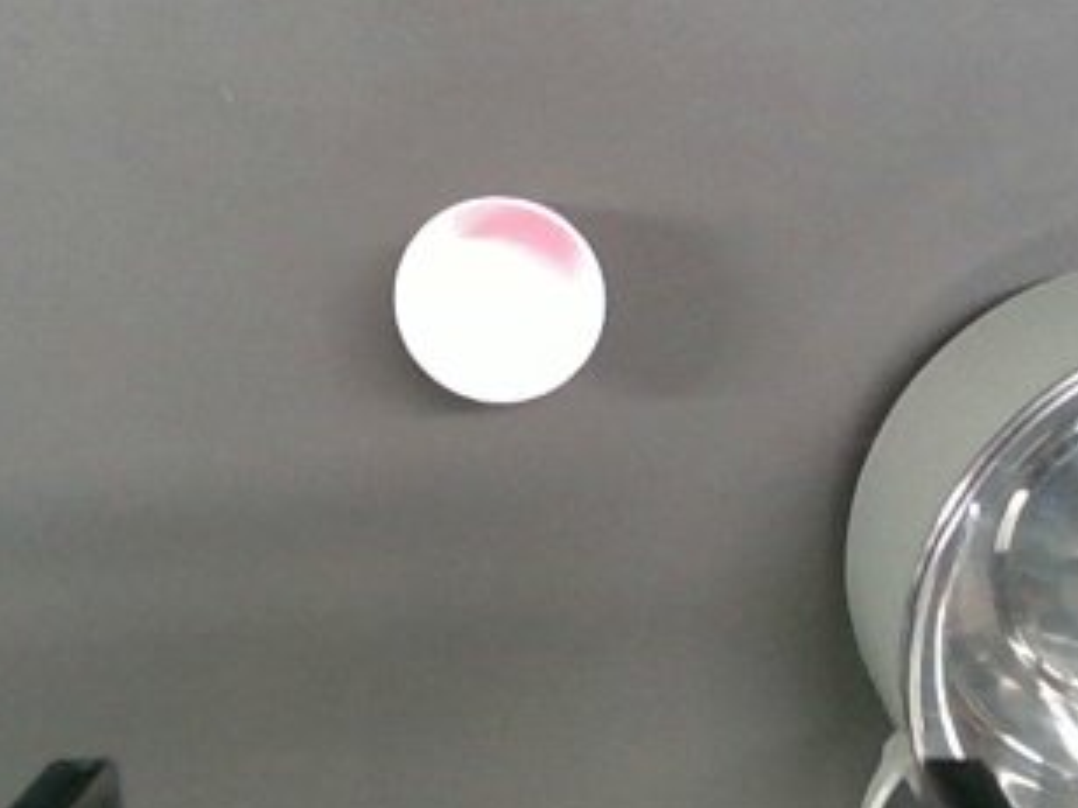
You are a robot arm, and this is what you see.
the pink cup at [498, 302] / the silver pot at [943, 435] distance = 17.5cm
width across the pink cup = 8.1cm
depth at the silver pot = 49.7cm
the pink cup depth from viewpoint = 53.0cm
